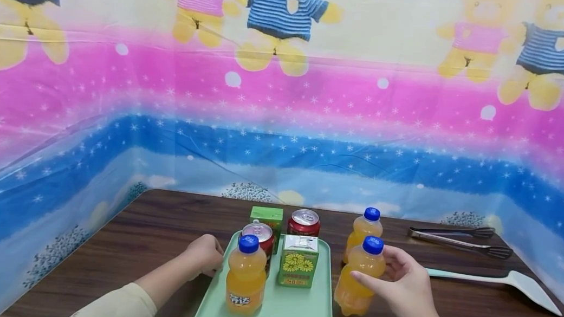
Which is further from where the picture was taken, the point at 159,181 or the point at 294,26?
the point at 159,181

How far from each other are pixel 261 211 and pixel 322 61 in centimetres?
41.5

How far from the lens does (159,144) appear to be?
745 mm

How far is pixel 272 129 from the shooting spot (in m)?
0.71

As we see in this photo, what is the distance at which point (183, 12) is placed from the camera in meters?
0.61

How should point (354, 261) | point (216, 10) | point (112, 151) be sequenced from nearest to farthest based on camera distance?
point (354, 261), point (216, 10), point (112, 151)

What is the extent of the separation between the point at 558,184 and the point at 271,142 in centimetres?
69.3

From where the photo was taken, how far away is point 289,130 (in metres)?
0.71

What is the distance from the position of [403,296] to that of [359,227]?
188mm

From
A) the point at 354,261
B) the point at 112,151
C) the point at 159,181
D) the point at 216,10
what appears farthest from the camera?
the point at 159,181

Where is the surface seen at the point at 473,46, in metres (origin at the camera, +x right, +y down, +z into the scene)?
(0.453, -0.295, 0.603)

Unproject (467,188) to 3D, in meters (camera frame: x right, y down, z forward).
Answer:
(0.513, 0.092, 0.709)

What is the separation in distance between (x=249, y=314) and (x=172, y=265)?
16.0cm

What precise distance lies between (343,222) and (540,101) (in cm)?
59.1

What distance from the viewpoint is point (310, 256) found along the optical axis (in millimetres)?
477

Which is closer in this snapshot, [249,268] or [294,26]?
[249,268]

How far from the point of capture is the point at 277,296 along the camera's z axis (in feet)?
1.63

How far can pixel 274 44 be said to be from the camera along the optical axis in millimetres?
627

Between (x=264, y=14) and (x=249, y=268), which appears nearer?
(x=249, y=268)

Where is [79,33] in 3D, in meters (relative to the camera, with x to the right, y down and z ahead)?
(-0.361, -0.250, 0.518)

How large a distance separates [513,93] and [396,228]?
1.578 feet

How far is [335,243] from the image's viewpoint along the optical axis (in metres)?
0.65

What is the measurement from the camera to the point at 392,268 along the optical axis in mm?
421
